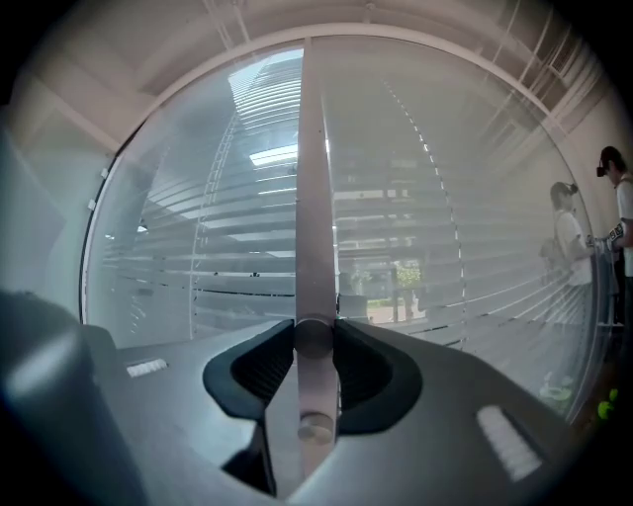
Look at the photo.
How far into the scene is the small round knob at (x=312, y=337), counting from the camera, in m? 0.098
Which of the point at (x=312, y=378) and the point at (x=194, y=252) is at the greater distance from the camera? point at (x=194, y=252)
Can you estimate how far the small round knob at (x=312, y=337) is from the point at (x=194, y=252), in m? 0.211
